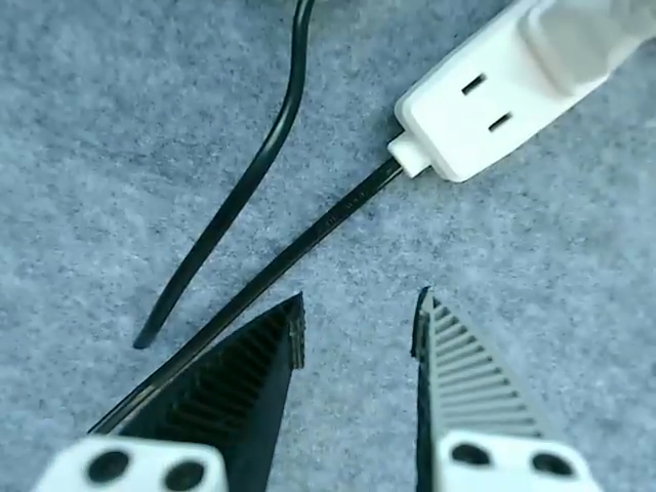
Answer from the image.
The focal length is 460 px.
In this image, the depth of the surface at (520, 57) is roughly 111 mm.
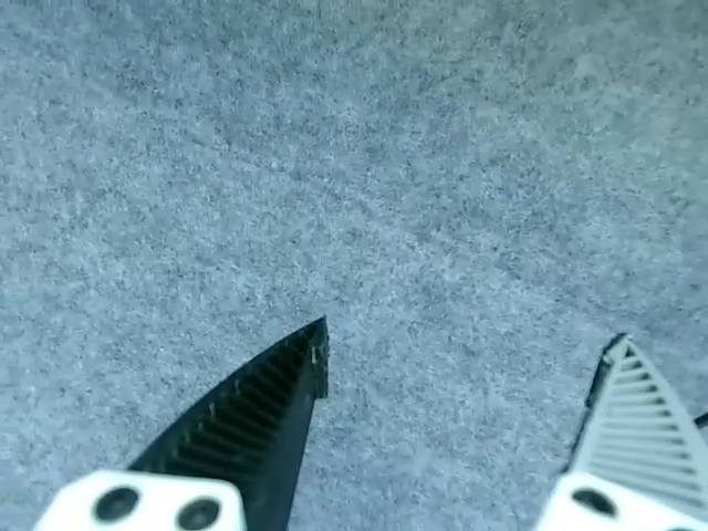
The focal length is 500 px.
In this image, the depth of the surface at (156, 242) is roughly 213 mm.
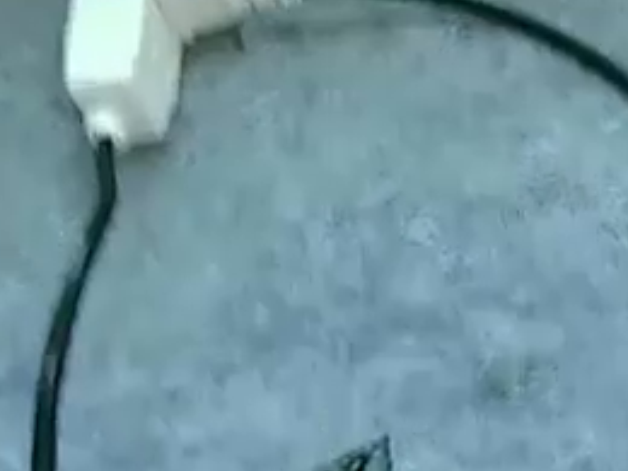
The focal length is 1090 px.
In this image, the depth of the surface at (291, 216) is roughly 281 mm.
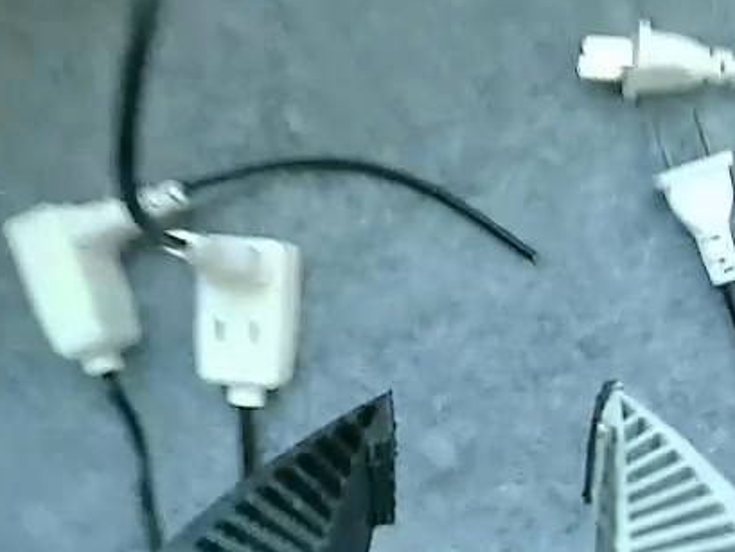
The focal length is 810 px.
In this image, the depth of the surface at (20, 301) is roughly 309 mm.
